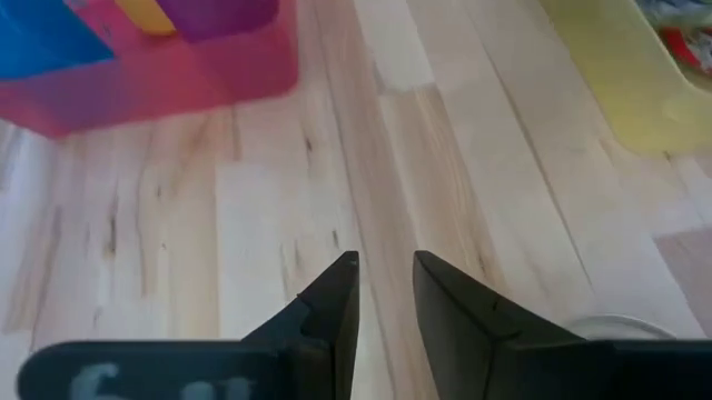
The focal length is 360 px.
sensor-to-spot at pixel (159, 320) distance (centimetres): 22.9
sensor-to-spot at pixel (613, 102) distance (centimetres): 22.6
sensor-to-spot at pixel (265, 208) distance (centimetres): 24.9
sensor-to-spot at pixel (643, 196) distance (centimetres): 21.6
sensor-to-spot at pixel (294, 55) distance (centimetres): 27.2
